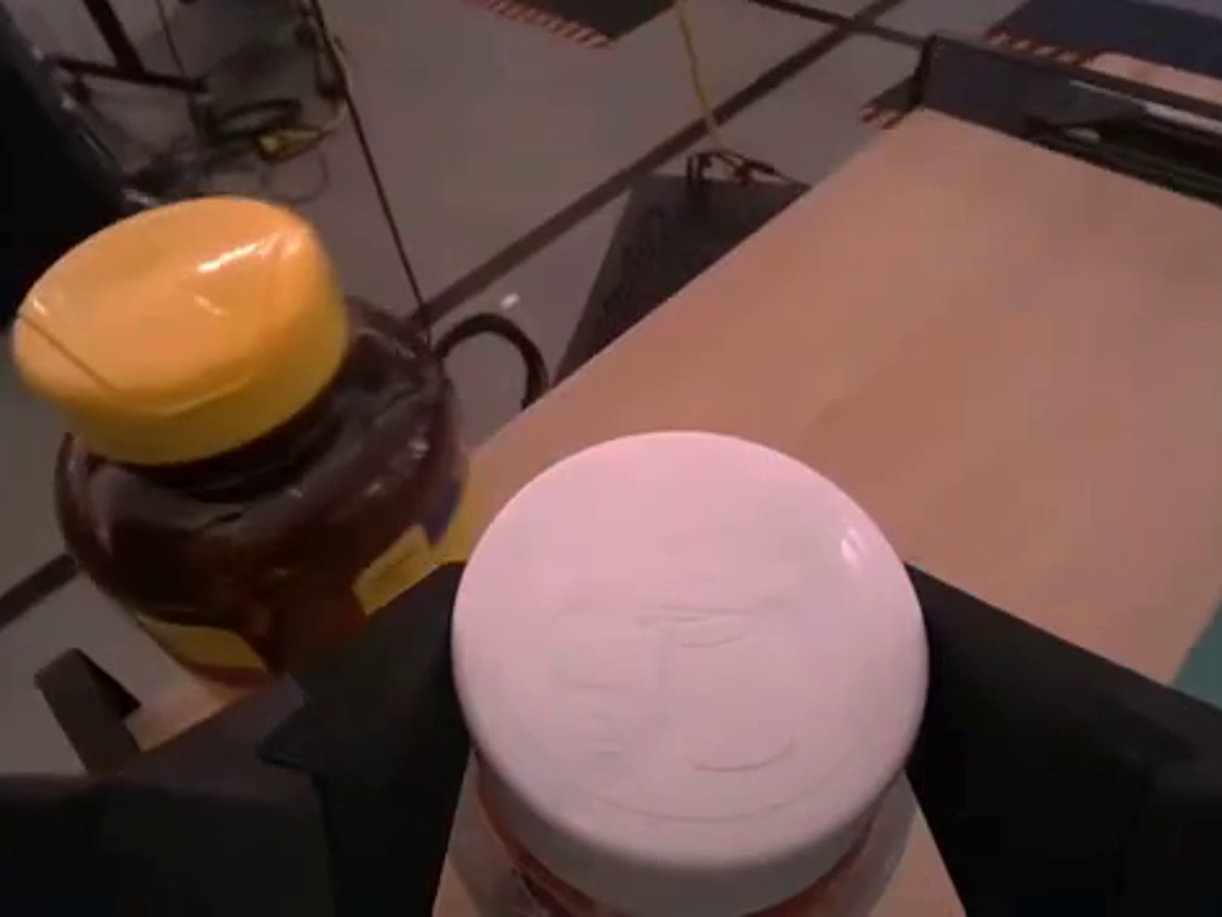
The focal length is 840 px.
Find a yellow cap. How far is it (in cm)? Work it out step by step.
Position in the image: (244, 428)
Edges: (29, 390), (335, 276)
Size in pixels = √((335 - 29)² + (390 - 276)²) = 327 px
Actual size ≈ 4.9 cm
Distance from the camera = focal length × actual size / size in pixels = 840 × 4.9 / 327 = 12.6 cm
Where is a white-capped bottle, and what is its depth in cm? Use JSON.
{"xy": [687, 630], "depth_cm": 8.7}
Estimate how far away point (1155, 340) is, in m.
0.277
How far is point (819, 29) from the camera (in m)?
2.525
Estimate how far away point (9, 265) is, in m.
2.015
